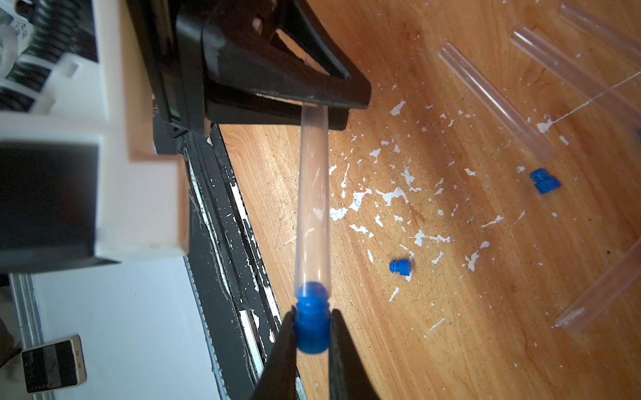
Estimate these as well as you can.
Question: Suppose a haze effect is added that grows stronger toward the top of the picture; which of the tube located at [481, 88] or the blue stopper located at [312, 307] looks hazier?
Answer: the tube

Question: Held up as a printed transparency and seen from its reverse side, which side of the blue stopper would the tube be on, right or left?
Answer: left

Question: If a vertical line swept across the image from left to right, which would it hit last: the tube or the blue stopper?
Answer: the tube

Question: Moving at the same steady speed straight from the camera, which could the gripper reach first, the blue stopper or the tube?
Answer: the blue stopper

